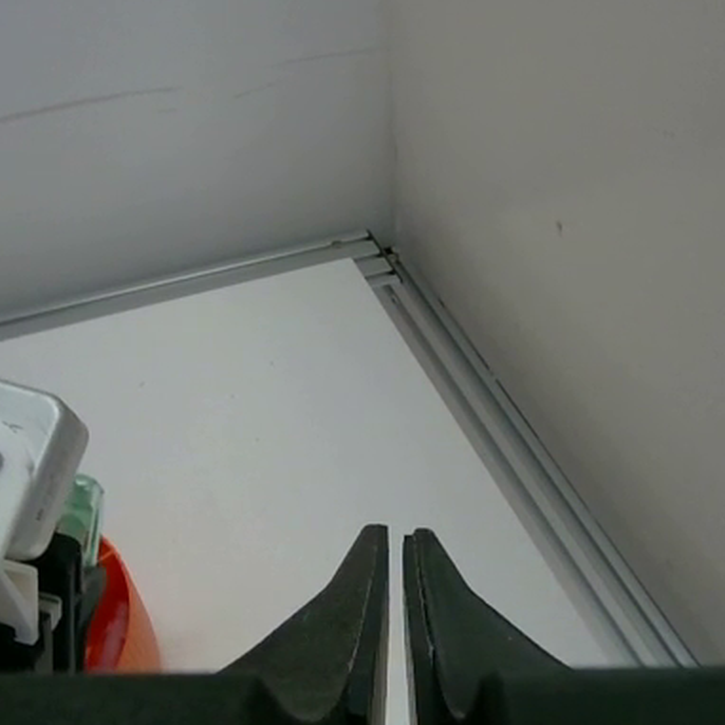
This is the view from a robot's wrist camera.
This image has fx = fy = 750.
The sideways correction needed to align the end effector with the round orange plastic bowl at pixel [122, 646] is 0.13 m to the left.
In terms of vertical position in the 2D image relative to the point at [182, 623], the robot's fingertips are further up.
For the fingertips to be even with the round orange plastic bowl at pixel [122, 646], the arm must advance 0.08 m.
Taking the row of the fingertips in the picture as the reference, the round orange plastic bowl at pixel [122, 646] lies below it.
